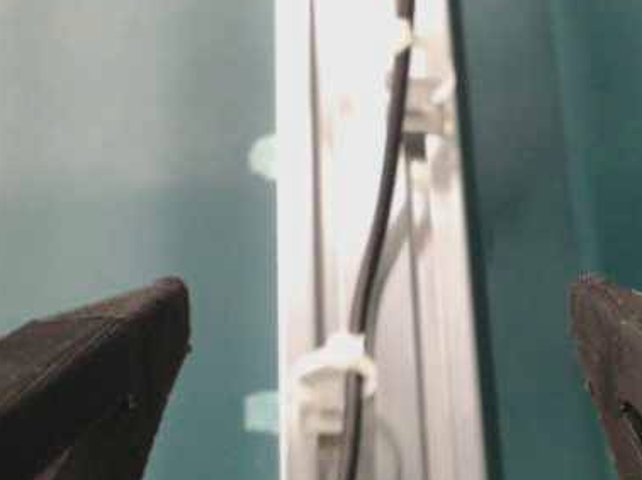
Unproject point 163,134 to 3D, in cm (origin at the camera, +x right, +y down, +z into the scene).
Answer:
(-5.5, -3.7, 39.8)

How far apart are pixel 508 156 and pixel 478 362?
0.261ft

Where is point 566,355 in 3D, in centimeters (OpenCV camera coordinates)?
(8.1, 3.8, 36.1)

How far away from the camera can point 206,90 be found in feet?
1.331

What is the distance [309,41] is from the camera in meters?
0.396

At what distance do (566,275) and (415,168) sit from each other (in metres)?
0.064

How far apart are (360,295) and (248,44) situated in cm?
11.9

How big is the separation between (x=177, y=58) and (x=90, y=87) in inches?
1.29

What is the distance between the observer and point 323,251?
1.186 ft

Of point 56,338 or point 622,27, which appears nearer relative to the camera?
point 56,338

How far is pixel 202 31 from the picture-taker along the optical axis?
1.366 feet

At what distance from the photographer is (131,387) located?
0.429 ft

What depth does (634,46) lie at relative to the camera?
1.356ft

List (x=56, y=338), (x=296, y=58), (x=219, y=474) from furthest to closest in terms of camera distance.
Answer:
(x=296, y=58), (x=219, y=474), (x=56, y=338)

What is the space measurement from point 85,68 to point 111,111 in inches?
0.82

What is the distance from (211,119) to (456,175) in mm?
93

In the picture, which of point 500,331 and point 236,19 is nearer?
point 500,331

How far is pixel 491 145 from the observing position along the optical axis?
0.395 metres

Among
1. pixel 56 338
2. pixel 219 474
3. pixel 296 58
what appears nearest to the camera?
pixel 56 338

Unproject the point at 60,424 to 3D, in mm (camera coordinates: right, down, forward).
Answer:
(-25, 18, 107)

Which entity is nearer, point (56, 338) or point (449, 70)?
point (56, 338)

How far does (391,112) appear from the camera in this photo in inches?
14.23

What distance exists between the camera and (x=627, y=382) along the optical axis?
0.409 feet
